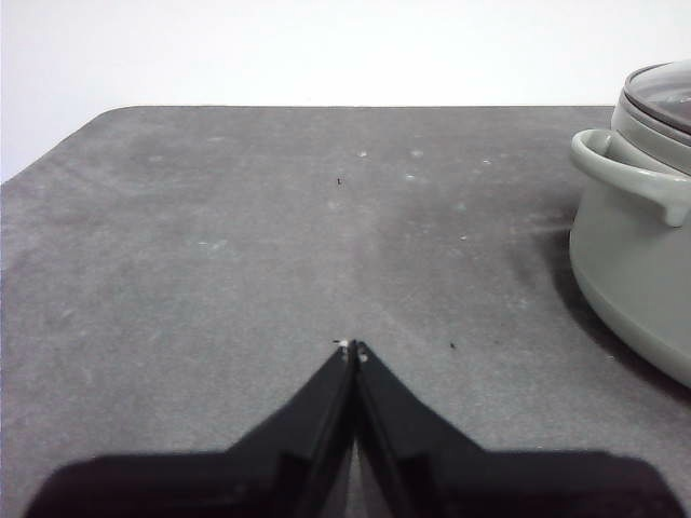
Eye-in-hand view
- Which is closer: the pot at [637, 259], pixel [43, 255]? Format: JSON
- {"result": "pot at [637, 259]"}
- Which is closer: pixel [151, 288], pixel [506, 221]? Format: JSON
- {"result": "pixel [151, 288]"}
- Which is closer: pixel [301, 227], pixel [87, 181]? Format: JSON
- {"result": "pixel [301, 227]"}
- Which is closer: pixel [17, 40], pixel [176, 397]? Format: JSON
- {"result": "pixel [176, 397]"}
